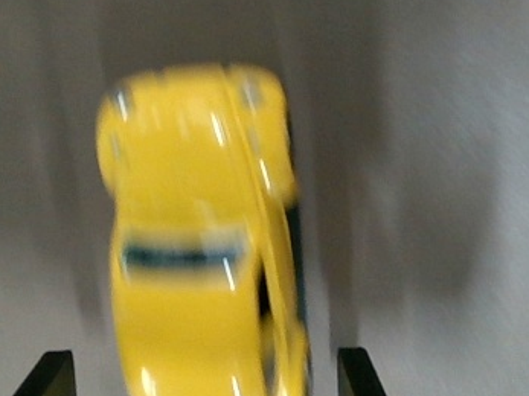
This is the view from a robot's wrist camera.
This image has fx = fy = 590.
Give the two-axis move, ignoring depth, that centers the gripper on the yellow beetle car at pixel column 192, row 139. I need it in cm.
That's 0.1 cm to the left and 6.7 cm up.

